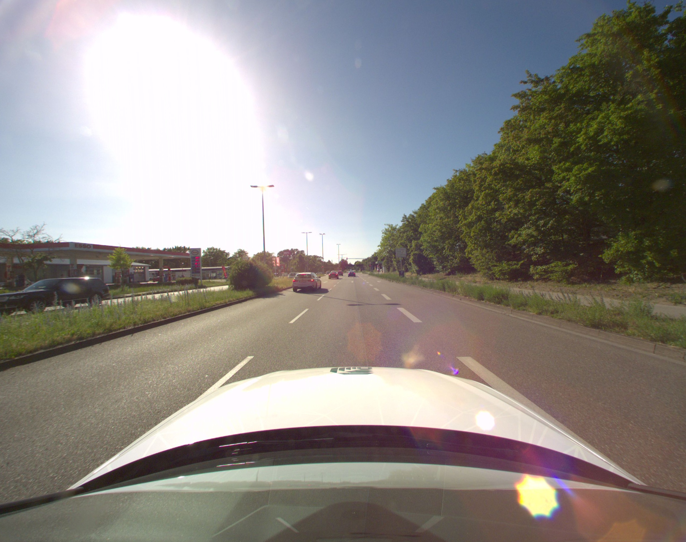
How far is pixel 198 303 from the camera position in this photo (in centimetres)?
1044

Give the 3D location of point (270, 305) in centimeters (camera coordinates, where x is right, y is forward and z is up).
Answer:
(-340, 1130, -158)

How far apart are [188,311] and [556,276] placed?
16682 millimetres

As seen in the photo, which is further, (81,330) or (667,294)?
(667,294)

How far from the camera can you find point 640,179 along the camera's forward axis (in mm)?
9398

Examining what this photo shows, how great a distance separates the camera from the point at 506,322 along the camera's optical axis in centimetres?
722

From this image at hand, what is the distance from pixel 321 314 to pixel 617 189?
11.7 metres

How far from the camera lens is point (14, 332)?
17.5ft

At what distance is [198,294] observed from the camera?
470 inches

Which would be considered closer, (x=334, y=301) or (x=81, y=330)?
(x=81, y=330)

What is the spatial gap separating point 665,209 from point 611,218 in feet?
4.45

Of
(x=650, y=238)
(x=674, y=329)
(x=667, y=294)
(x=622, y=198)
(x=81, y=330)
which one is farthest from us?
(x=622, y=198)

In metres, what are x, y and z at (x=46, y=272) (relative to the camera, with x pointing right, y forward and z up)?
(-28.18, 23.99, -0.26)

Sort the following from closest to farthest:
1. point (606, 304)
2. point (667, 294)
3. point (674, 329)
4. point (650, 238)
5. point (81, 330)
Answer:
point (674, 329) → point (81, 330) → point (606, 304) → point (667, 294) → point (650, 238)

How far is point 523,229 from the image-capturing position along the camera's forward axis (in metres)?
14.3

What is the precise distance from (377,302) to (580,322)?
24.1ft

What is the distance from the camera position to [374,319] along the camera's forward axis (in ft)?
26.1

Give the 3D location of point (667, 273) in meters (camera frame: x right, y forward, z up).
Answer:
(11.06, 8.88, -0.13)

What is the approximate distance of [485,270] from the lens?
62.7 feet

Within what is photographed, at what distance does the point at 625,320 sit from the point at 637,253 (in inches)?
246

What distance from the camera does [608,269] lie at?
1151 cm

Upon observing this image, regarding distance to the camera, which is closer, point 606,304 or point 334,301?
point 606,304

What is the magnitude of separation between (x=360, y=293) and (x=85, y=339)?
42.7 ft
